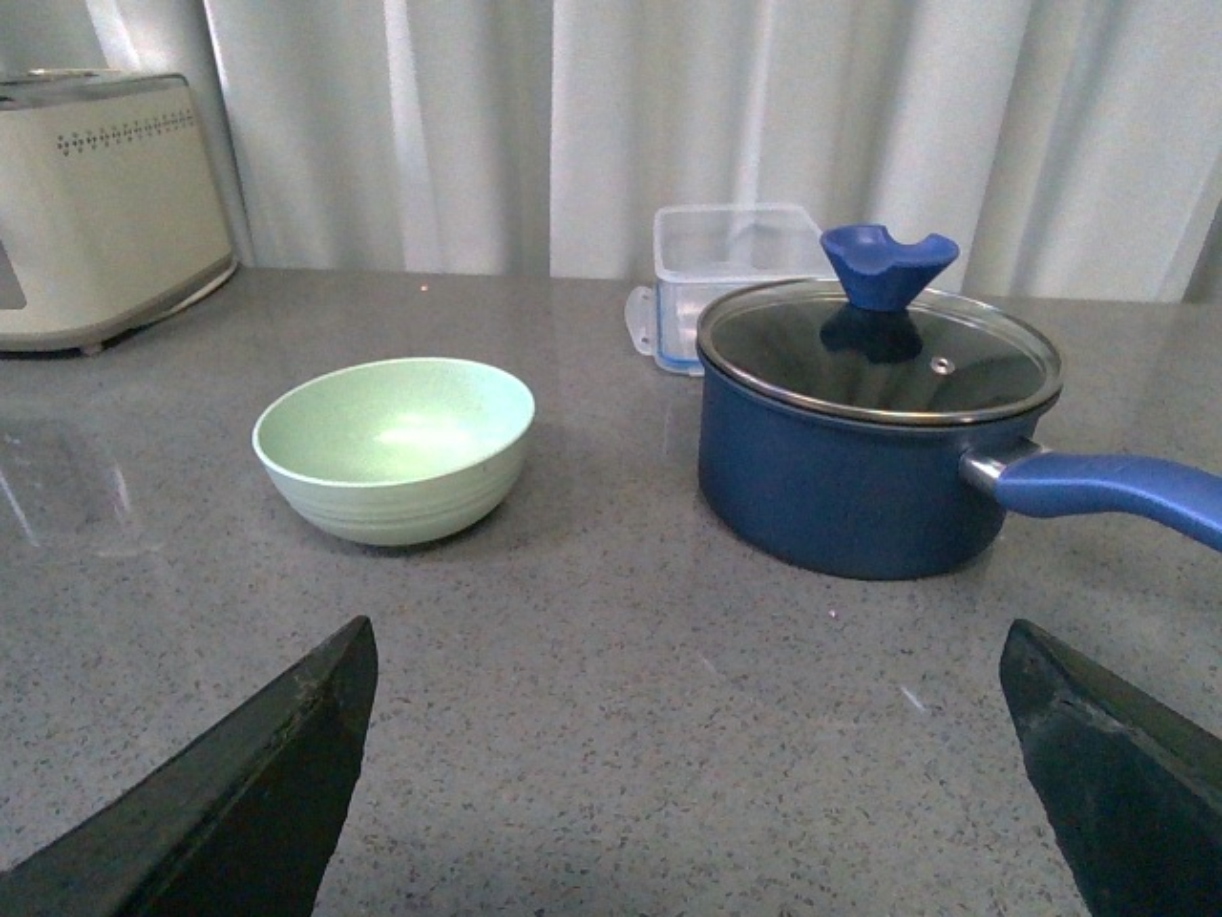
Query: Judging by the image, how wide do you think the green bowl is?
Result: Approximately 0.119 meters.
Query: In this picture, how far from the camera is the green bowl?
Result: Approximately 0.415 meters.
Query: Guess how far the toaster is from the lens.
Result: Approximately 0.558 meters.
